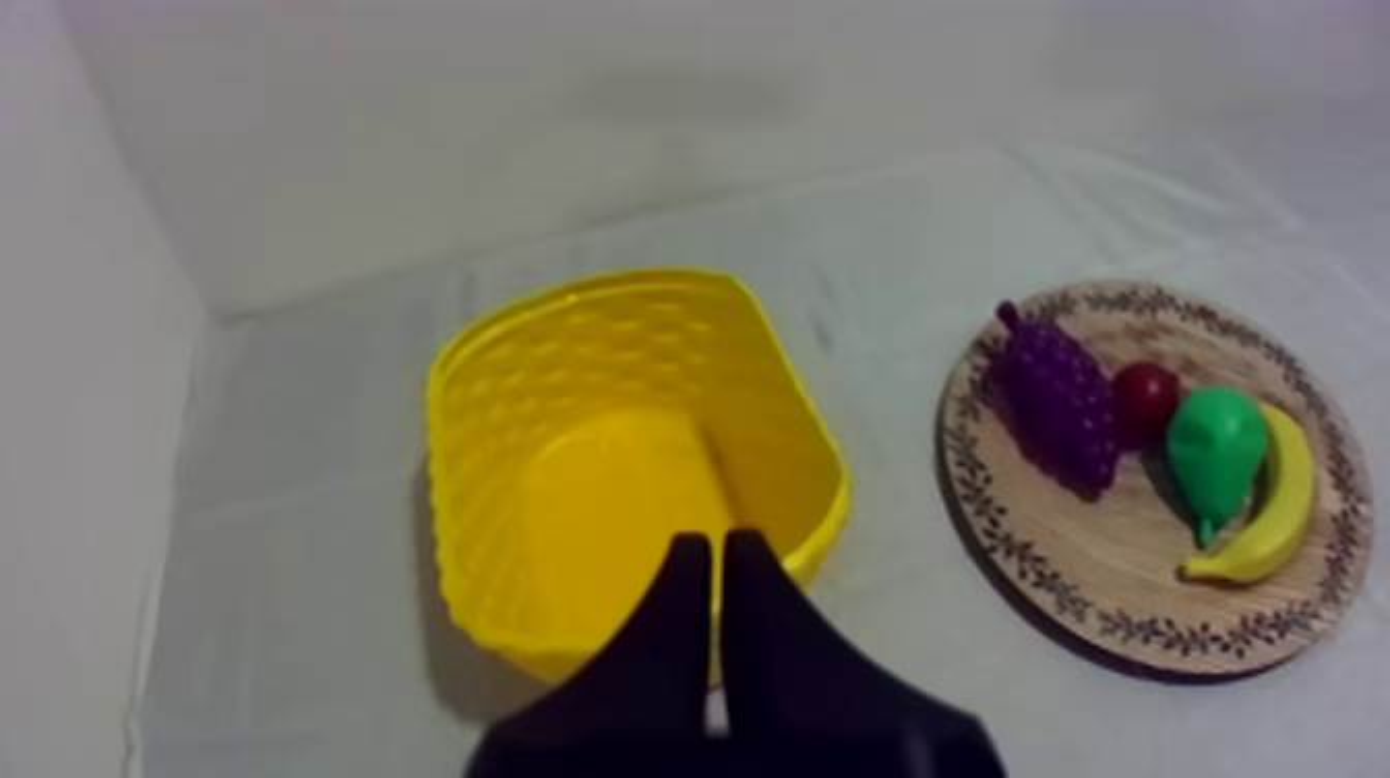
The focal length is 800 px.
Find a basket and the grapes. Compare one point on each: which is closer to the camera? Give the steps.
Basket: at (621, 456), depth: about 52.0 cm
Grapes: at (1062, 398), depth: about 45.1 cm
Comparison: 45.1 < 52.0
Answer: grapes
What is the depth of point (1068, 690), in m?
0.379
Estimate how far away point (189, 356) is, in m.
0.614
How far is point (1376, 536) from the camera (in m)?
0.395
